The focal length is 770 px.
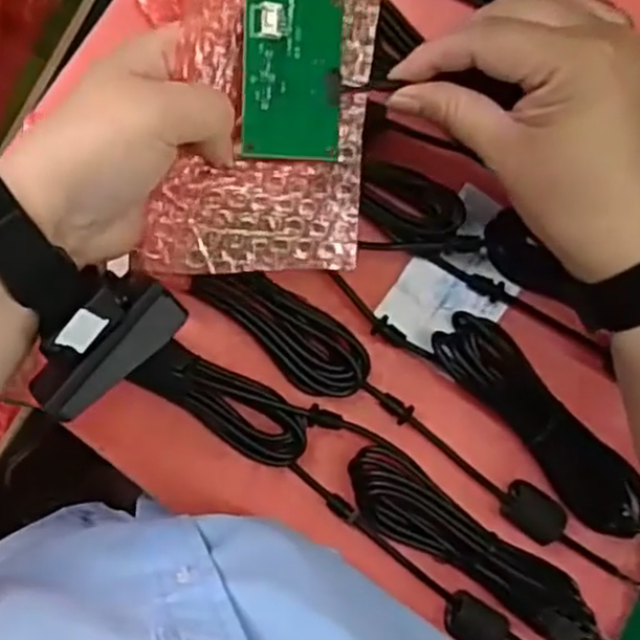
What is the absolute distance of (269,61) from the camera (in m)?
0.323

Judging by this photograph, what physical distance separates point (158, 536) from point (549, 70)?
0.260 m

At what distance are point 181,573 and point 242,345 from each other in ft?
0.487

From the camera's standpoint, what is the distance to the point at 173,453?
43.6 cm

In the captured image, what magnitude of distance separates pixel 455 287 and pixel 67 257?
0.781 ft

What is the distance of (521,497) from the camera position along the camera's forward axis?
1.462 feet

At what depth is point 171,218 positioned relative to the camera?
1.055 ft

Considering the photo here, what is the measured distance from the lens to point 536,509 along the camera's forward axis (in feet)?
1.463

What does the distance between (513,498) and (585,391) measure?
7.1 centimetres

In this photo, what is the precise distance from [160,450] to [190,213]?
0.548 ft

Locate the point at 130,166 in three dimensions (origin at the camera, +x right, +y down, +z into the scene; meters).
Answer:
(-0.072, -0.058, 0.280)

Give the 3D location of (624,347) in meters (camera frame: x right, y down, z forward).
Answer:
(0.123, 0.011, 0.341)

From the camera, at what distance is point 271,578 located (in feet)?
1.015

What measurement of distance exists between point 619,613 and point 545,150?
282 mm

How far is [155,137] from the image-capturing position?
0.280 meters

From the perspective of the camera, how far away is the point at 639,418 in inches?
14.06

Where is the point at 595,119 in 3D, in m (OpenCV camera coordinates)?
(0.100, -0.075, 0.309)

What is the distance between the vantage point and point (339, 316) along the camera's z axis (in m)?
0.439
